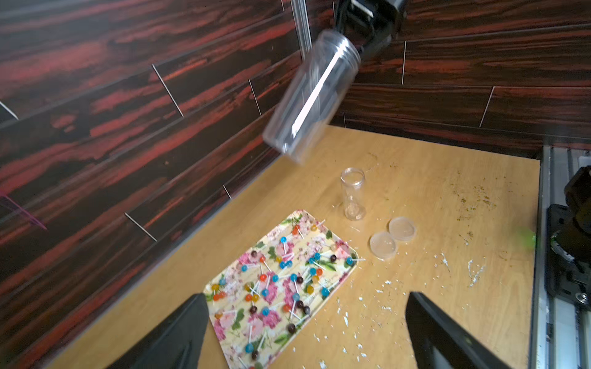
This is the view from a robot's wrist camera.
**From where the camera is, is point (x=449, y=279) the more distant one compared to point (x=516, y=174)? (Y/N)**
N

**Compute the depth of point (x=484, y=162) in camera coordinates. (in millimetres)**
550 millimeters

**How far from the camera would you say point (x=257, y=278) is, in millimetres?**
454 millimeters

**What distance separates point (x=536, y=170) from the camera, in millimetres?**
495 millimeters

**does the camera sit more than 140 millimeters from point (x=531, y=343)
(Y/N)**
Y

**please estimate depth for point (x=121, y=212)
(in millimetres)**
465 millimeters

